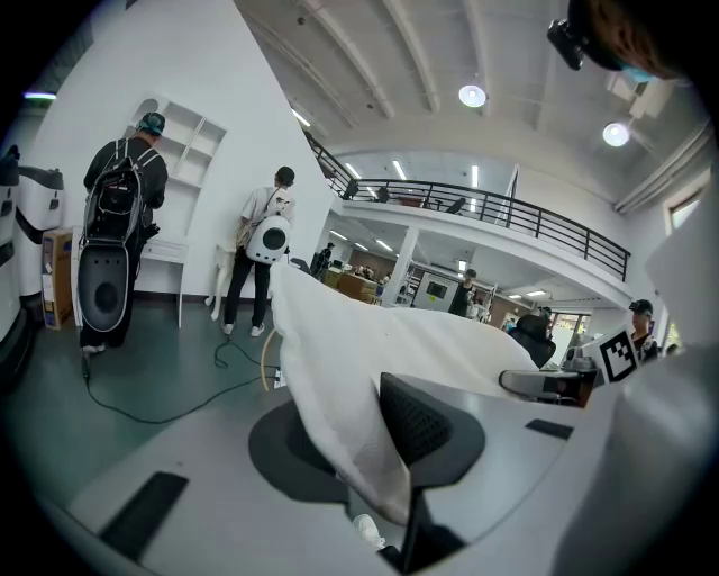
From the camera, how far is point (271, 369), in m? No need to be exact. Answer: ~1.22 m
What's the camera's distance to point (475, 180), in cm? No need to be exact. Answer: ~448 cm
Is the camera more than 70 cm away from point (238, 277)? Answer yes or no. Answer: yes
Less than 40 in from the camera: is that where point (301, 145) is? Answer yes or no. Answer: no
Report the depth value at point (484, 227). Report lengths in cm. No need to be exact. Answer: ~283 cm
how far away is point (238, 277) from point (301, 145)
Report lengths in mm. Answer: ~1975 mm
